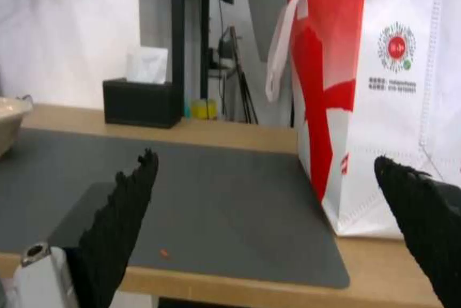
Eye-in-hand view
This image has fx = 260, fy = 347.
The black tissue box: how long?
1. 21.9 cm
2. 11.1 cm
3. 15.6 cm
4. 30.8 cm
1. 21.9 cm
